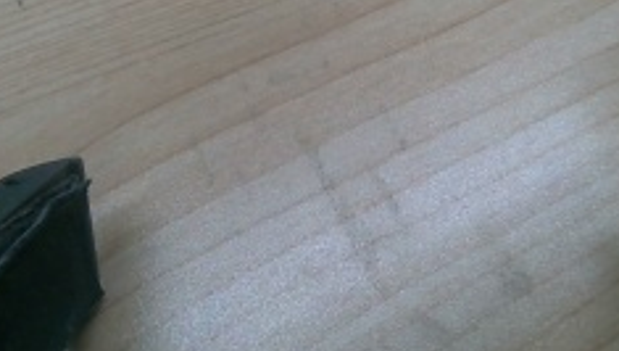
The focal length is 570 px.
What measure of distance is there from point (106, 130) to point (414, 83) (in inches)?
2.40

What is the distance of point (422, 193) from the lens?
104mm

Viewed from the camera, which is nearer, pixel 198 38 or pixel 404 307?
pixel 404 307

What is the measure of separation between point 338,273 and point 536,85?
0.179 feet

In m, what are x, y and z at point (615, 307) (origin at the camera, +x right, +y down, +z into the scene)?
(0.051, 0.022, 0.096)

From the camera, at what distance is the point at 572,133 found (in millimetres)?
108

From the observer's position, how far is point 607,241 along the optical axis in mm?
100

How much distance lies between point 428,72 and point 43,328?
0.266ft

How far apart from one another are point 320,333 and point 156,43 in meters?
0.067

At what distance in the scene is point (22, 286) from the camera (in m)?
0.068

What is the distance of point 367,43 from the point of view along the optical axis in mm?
117

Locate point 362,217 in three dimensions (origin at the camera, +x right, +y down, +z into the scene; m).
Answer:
(0.009, 0.007, 0.102)

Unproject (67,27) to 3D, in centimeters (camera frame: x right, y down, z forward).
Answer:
(-5.1, -3.1, 11.9)

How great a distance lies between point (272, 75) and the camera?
0.114m

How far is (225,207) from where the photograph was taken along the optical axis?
103 millimetres

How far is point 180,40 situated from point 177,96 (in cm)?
1.3

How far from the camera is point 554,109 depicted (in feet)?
0.362

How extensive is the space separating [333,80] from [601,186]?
0.177 feet

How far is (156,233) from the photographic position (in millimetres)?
102

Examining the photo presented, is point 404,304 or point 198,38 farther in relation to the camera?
point 198,38
